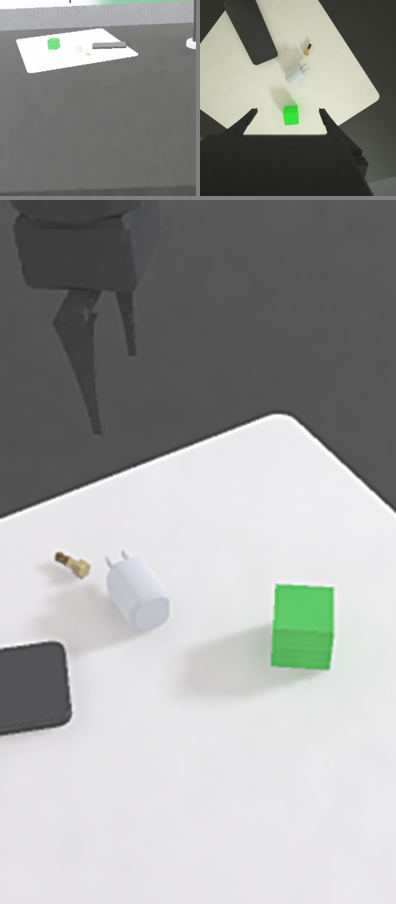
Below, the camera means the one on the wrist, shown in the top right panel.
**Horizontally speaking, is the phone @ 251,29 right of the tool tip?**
no

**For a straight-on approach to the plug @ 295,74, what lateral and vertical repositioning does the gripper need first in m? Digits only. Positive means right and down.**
[0.007, -0.015]

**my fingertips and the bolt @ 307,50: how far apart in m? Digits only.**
0.195

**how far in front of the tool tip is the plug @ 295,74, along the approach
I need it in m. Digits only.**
0.157

